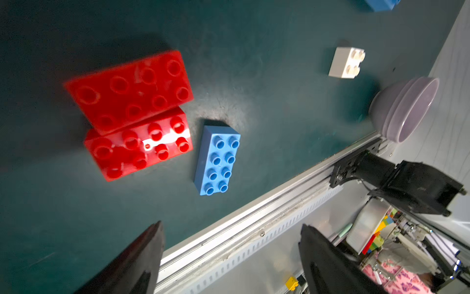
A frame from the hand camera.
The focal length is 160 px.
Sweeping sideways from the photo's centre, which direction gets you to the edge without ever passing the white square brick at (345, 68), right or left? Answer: left
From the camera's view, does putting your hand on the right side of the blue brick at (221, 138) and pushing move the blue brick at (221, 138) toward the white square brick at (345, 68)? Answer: no
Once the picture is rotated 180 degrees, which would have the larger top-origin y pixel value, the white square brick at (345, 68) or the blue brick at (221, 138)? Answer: the white square brick
